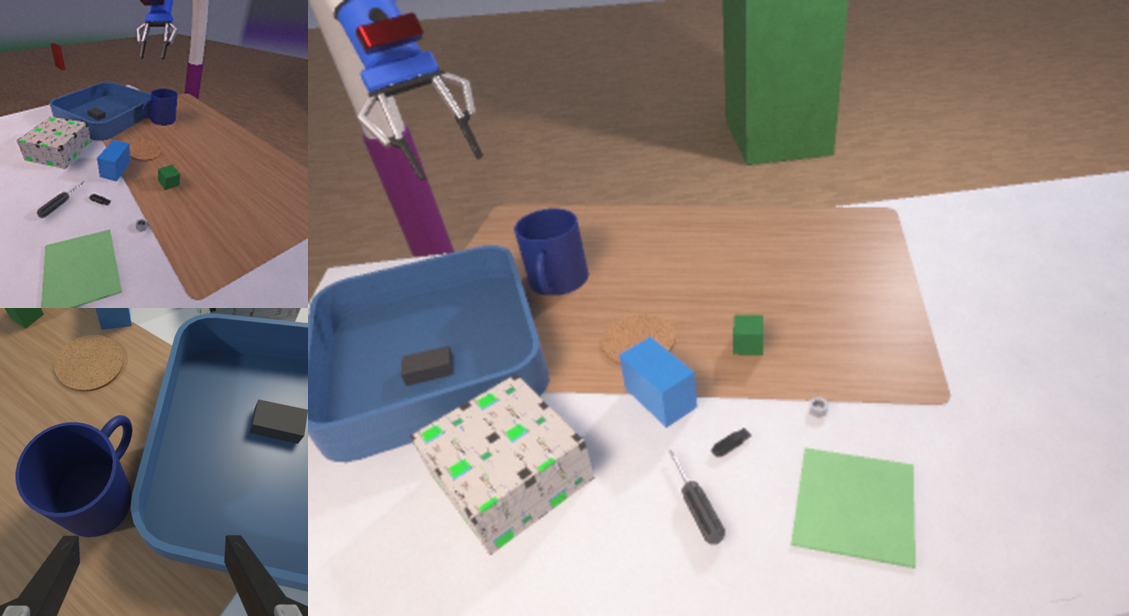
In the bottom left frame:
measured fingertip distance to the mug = 215 millimeters
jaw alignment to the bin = 74 millimeters right, then 9 millimeters up
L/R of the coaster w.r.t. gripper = Left
